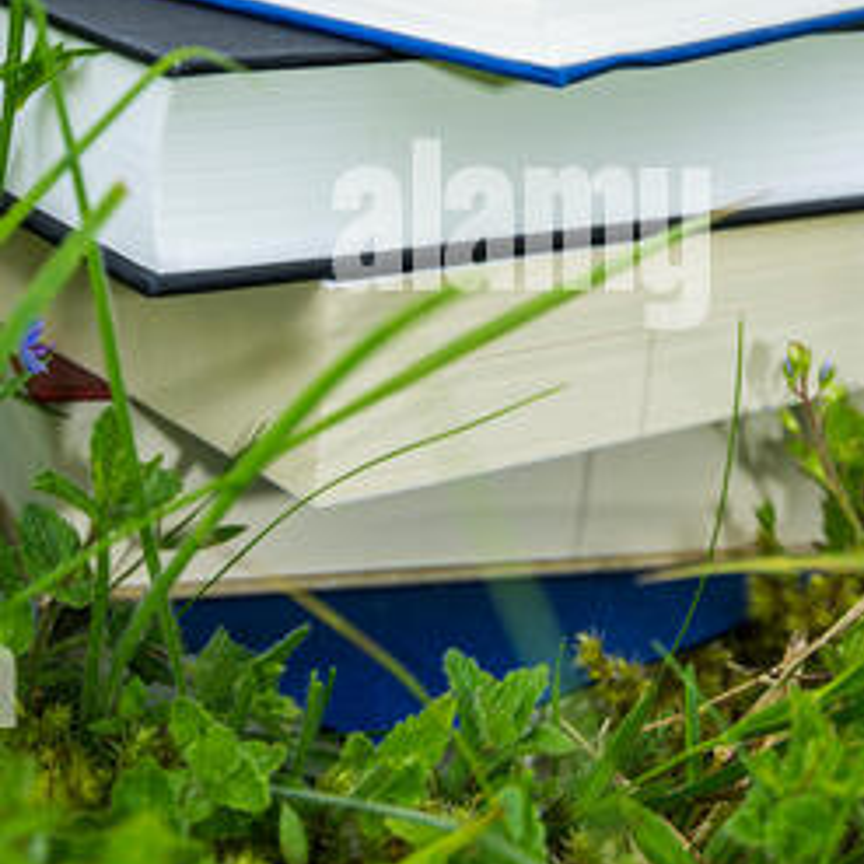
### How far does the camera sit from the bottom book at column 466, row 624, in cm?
53.3cm from the camera.

